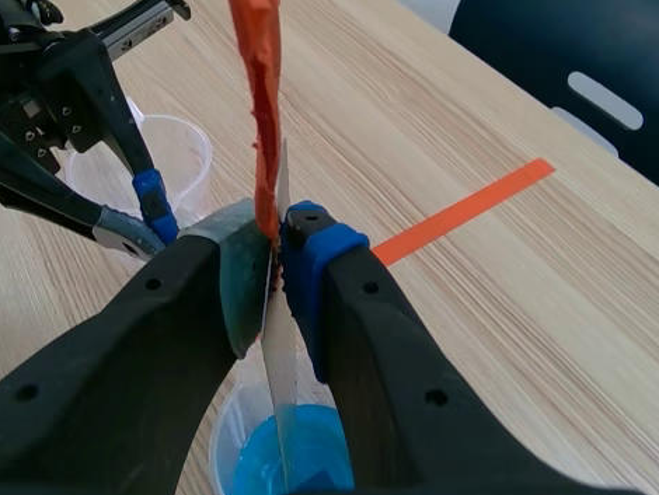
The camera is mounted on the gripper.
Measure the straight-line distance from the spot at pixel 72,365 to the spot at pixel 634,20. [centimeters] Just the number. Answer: 68.2
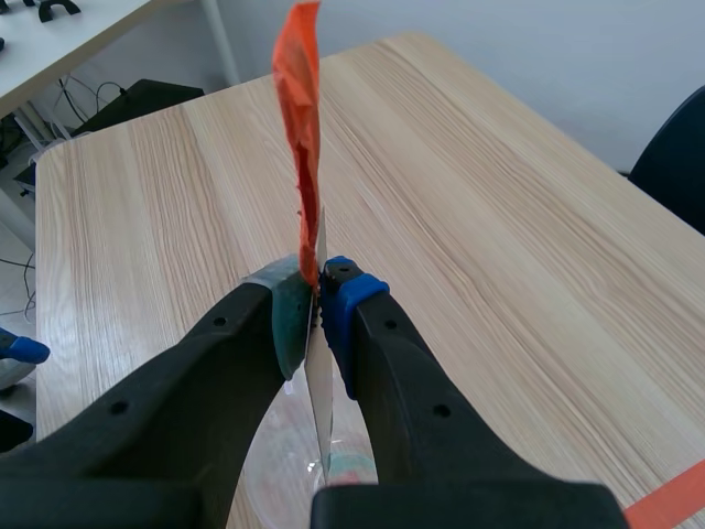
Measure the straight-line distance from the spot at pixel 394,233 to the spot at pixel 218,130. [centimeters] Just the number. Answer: 30.2
